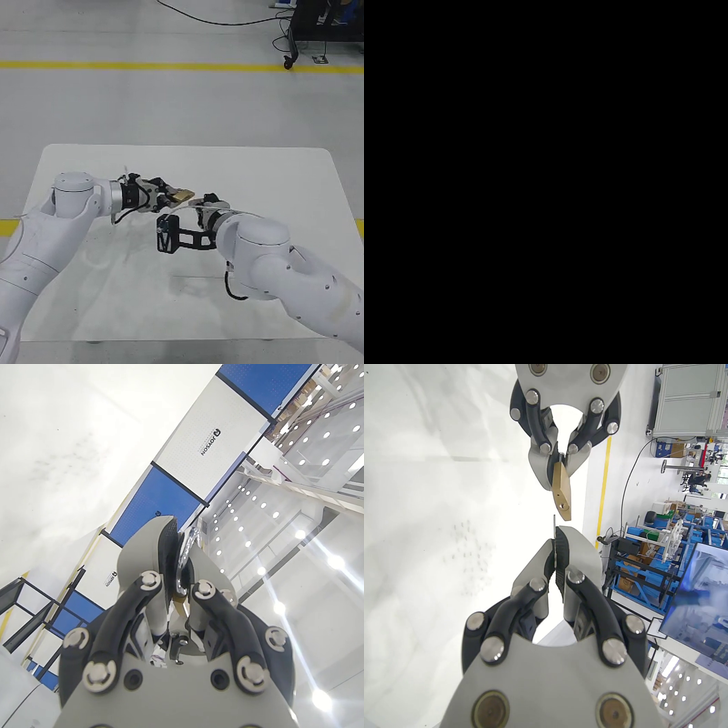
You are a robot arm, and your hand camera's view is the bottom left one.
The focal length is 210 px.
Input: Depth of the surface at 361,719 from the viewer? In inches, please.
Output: ~204 in
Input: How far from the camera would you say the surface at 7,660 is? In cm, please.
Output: ~40 cm
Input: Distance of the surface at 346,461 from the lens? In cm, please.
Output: ~800 cm
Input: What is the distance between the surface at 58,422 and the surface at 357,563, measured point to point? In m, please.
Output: ~9.32 m
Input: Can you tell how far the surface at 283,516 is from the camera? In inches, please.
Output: ~374 in
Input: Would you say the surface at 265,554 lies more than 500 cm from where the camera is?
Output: yes
